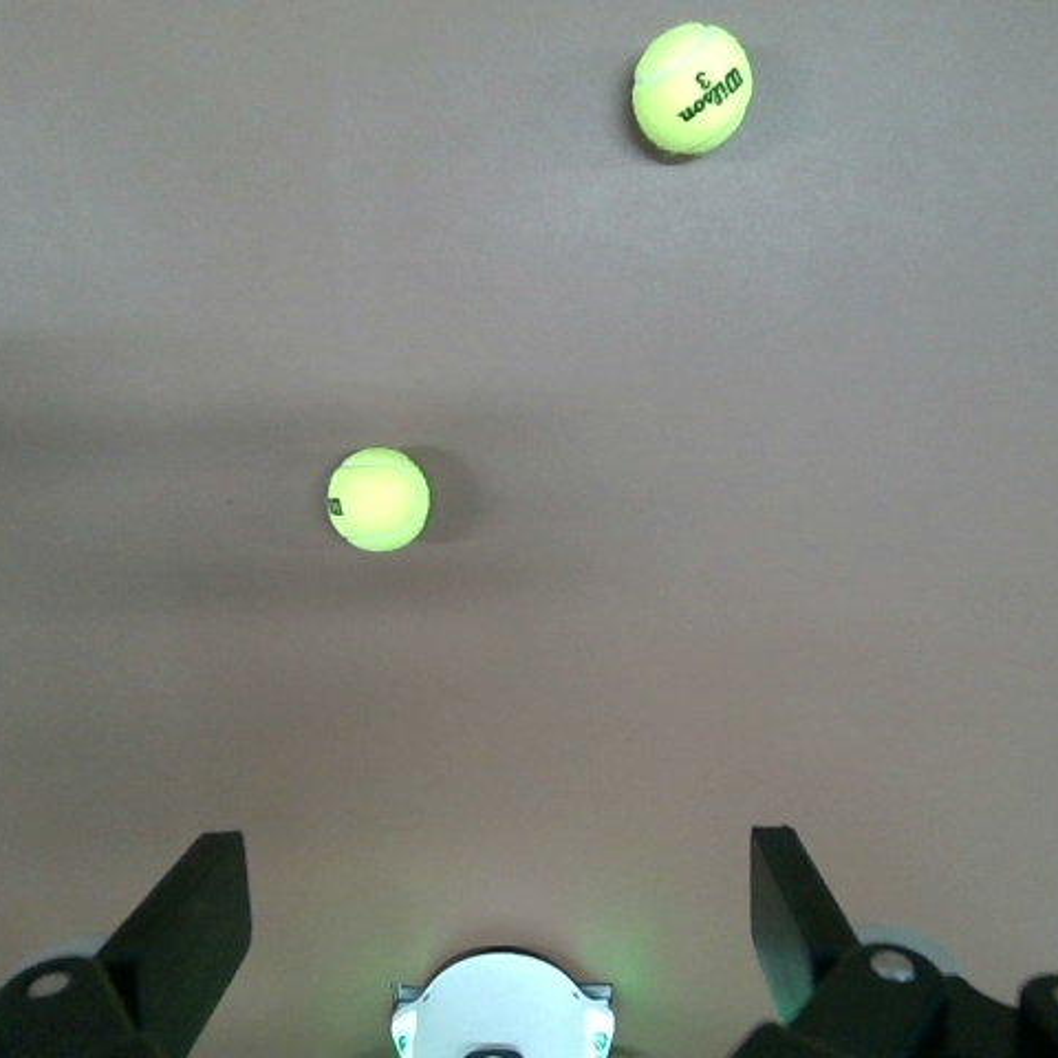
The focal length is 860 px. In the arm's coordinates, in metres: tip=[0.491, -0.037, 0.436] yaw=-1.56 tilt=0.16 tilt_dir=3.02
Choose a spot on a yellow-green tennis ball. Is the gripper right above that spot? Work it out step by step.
Yellow-green tennis ball: at (691, 98)
Spot straight below the gripper: (546, 444)
Gap right in the picture ≈ 0.085 m
Gap up in the picture ≈ 0.206 m
Picture right, in the arm's axes = (cos(yaw), sin(yaw)) = (cos(-1.56), sin(-1.56)) = (0.011, -1.000)
Picture up, in the arm's axes = (-sin(yaw), cos(yaw)) = (1.000, 0.011)
Move = gap right · picture right + gap up · picture up = 0.085 · (0.011, -1.000) + 0.206 · (1.000, 0.011) = (0.207, -0.083) m
Target = tip + move = (0.491, -0.037) + (0.207, -0.083) = (0.698, -0.120) m
Length of the move = √(0.207² + (-0.083)²) = 0.223 m
Lined up (within 0.02 m)? 0.223 ≥ 0.02, so no
